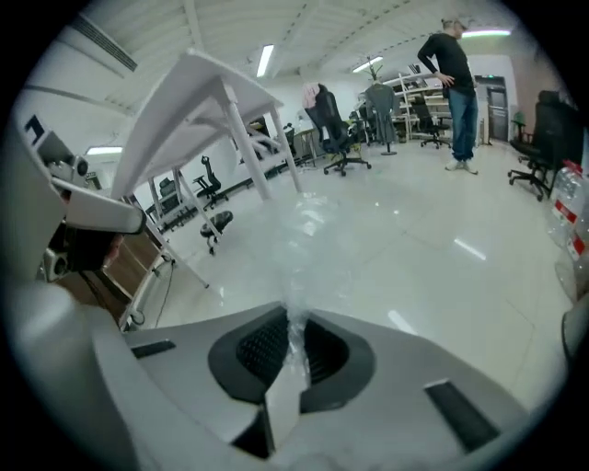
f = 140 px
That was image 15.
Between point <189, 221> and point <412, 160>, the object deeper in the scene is point <189, 221>.
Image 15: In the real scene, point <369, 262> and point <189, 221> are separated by 3559 millimeters, point to point.
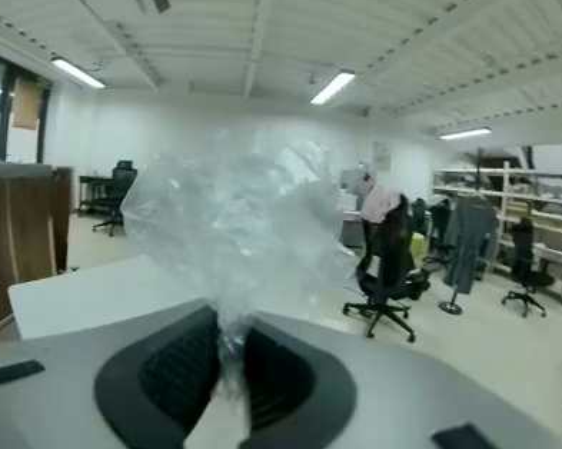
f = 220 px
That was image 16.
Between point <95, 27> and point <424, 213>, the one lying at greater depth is point <424, 213>.
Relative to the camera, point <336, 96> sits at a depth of 3344 millimeters.
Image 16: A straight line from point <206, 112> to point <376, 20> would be 3000 millimeters long.
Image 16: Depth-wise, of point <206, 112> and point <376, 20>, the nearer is point <376, 20>.
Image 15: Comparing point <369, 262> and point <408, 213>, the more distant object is point <408, 213>.
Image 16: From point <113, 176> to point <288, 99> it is 3461 millimeters.
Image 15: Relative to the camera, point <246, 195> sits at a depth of 2533 millimeters.
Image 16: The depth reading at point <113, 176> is 2864 millimeters.
